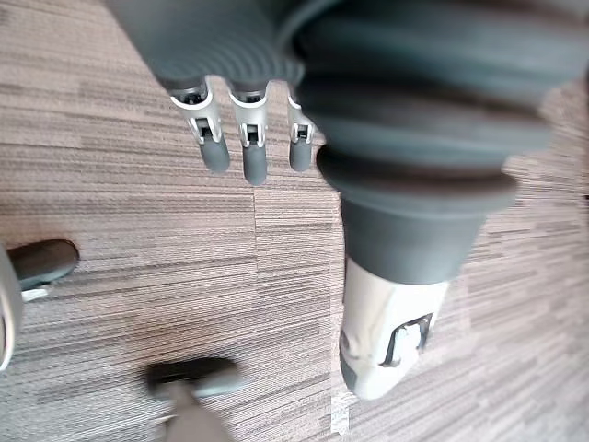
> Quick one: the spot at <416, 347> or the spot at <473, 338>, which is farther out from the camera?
The spot at <473, 338>
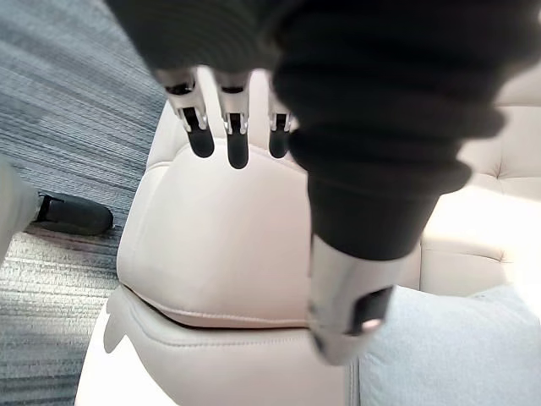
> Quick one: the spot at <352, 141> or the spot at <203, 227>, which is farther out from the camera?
The spot at <203, 227>
